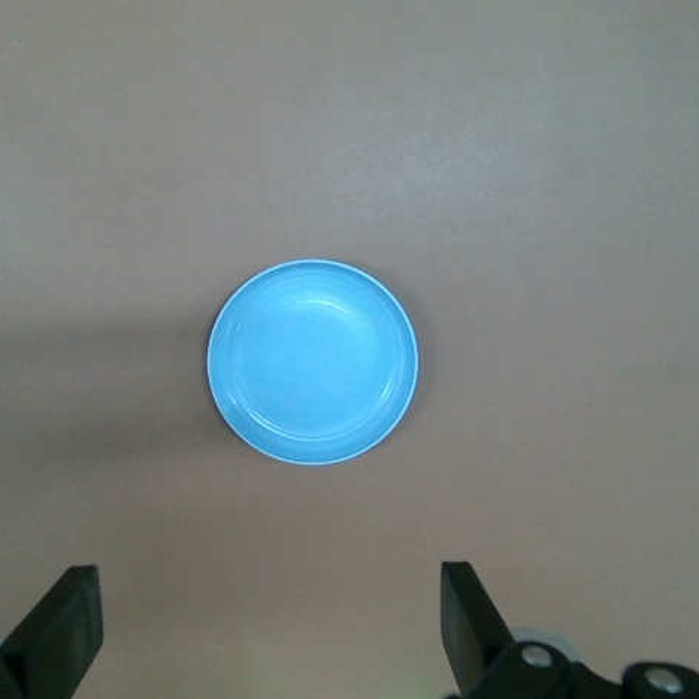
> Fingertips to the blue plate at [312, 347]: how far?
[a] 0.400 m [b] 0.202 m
a
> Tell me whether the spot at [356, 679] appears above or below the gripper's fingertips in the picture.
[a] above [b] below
b
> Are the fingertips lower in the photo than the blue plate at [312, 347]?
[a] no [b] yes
b
